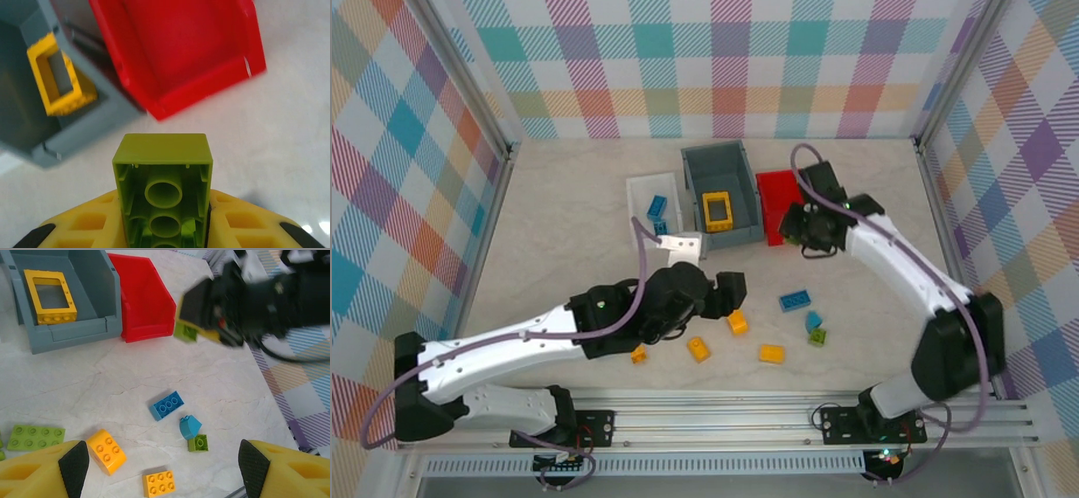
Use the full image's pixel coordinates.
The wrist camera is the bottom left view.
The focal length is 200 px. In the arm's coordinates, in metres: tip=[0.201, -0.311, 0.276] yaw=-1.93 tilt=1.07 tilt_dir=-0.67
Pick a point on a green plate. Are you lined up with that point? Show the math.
Green plate: pixel (33, 437)
Spot straight below the gripper: (77, 480)
Offset right in the picture ≈ -0.069 m
Offset up in the picture ≈ 0.049 m
Picture right, in the arm's axes = (cos(yaw), sin(yaw)) = (cos(-1.93), sin(-1.93)) = (-0.352, -0.936)
Picture up, in the arm's axes = (-sin(yaw), cos(yaw)) = (0.936, -0.352)
Move = offset right × picture right + offset up × picture up = -0.069 × (-0.352, -0.936) + 0.049 × (0.936, -0.352) = (0.070, 0.047) m
Goal = tip + move = (0.201, -0.311) + (0.070, 0.047) = (0.271, -0.264) m
Length of the move = √(0.070² + 0.047²) = 0.084 m
Lined up (within 0.02 m)? 0.084 ≥ 0.02, so no
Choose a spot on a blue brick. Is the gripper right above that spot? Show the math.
Blue brick: pixel (167, 405)
Spot straight below the gripper: (77, 480)
Offset right in the picture ≈ 0.139 m
Offset up in the picture ≈ 0.132 m
Picture right, in the arm's axes = (cos(yaw), sin(yaw)) = (cos(-1.93), sin(-1.93)) = (-0.352, -0.936)
Picture up, in the arm's axes = (-sin(yaw), cos(yaw)) = (0.936, -0.352)
Move = offset right × picture right + offset up × picture up = 0.139 × (-0.352, -0.936) + 0.132 × (0.936, -0.352) = (0.075, -0.177) m
Goal = tip + move = (0.201, -0.311) + (0.075, -0.177) = (0.276, -0.488) m
Length of the move = √(0.075² + (-0.177)²) = 0.192 m
Lined up (within 0.02 m)? 0.192 ≥ 0.02, so no
